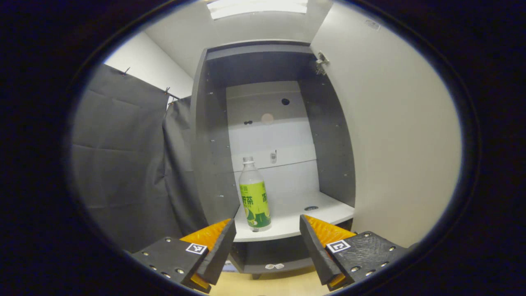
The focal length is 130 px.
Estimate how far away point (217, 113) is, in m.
0.411
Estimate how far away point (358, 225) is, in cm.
22.7
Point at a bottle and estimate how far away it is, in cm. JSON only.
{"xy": [253, 196], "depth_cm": 28.8}
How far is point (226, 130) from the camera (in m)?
0.520
